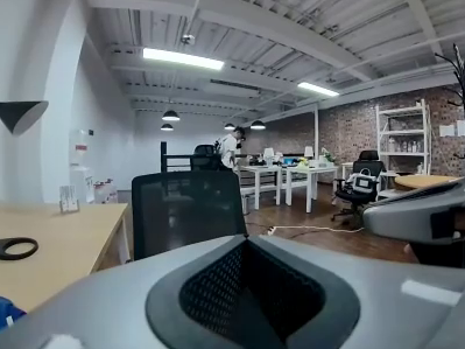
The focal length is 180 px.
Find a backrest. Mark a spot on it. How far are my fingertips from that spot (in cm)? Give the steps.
Where the fingertips would meet: pixel (253, 231), depth ~ 11.0 cm
Backrest: pixel (190, 207), depth ~ 73.7 cm
Forward = object depth - fingertip depth = 73.7 - 11.0 = 62.7 cm
Right of the fingertips ~ -23.2 cm
Down from the fingertips ~ 19.5 cm
Straight-line distance = sqrt(forward**2 + right**2 + down**2) = sqrt(62.7**2 + (-23.2)**2 + 19.5**2) = 69.6 cm
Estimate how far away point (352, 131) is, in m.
4.345
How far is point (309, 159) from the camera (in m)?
3.291
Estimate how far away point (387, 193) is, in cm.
310.6
